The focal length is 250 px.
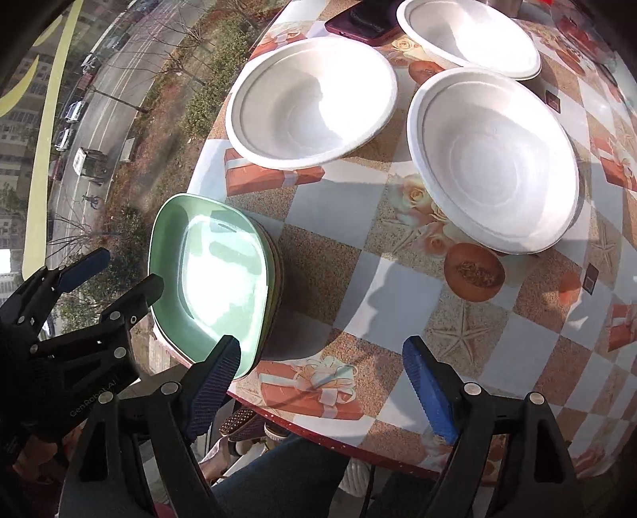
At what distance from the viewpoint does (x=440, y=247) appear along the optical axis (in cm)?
17.1

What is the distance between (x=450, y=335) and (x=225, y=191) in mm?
241

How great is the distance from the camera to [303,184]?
199mm

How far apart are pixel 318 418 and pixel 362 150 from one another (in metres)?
0.244

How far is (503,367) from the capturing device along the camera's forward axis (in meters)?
0.156

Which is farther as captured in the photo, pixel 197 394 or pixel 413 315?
pixel 413 315

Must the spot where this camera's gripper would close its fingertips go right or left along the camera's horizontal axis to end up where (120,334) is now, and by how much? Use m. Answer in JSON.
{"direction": "left", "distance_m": 0.091}

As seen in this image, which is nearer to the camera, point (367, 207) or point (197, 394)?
point (197, 394)

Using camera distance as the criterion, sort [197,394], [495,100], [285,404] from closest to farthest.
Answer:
[197,394] < [495,100] < [285,404]

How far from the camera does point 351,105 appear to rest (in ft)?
0.599

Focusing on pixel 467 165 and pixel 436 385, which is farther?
pixel 467 165

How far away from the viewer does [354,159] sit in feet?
0.610

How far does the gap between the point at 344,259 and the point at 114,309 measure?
6.36 inches

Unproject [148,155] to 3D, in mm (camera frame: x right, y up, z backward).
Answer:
(-1049, 708, -1100)

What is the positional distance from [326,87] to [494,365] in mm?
295

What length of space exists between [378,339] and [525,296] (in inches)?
5.27

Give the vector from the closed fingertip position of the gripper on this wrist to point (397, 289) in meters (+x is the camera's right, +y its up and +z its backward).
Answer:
(0.058, 0.023, -0.053)

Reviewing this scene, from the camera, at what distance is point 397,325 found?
7.22 inches

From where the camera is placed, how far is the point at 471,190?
0.513 ft

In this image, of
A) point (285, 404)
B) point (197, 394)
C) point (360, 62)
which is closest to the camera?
point (197, 394)

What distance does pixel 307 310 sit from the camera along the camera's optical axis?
20.3cm

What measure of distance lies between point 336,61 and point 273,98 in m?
0.071

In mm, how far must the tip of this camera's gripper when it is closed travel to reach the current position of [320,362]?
83

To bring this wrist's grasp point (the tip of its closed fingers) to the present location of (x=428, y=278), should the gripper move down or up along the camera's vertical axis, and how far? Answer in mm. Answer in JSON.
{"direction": "up", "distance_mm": 31}

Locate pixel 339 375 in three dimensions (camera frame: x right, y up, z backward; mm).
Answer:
(16, -89, -197)

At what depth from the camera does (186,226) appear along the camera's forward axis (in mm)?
211

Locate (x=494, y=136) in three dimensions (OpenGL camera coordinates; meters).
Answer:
(0.150, 0.117, -0.148)
